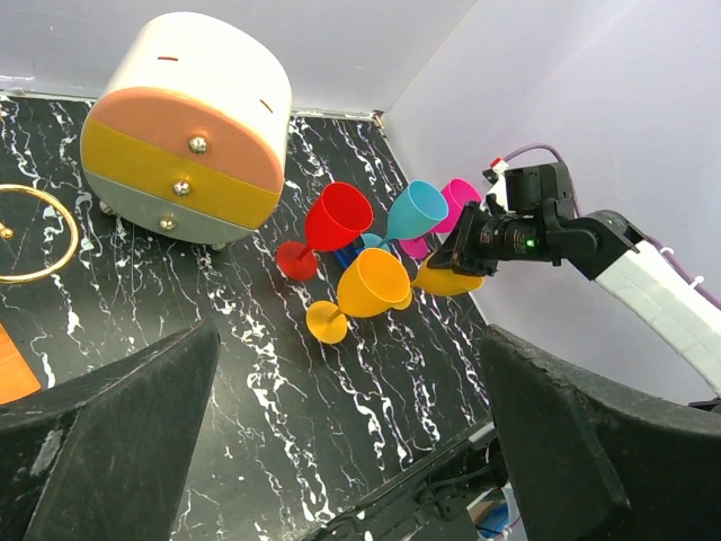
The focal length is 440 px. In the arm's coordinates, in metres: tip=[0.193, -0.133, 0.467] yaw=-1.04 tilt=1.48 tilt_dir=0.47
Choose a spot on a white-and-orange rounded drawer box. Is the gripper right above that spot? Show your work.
White-and-orange rounded drawer box: at (184, 140)
Spot straight below the gripper: (124, 488)
Error right in the picture ≈ -0.056 m (measured parallel to the ground, though from here the point appears right of the landing spot)
Error up in the picture ≈ 0.321 m
Picture right, in the arm's axes = (cos(yaw), sin(yaw)) = (cos(-1.04), sin(-1.04)) = (0.506, -0.862)
Picture up, in the arm's axes = (-sin(yaw), cos(yaw)) = (0.862, 0.506)
Move = error right * picture right + error up * picture up = -0.056 * (0.506, -0.862) + 0.321 * (0.862, 0.506) = (0.248, 0.211) m
New position = tip + move = (0.193, -0.133) + (0.248, 0.211) = (0.441, 0.078) m
Distance to move = sqrt(0.248^2 + 0.211^2) = 0.326 m
Lined up (within 0.02 m)? 0.326 >= 0.02, so no
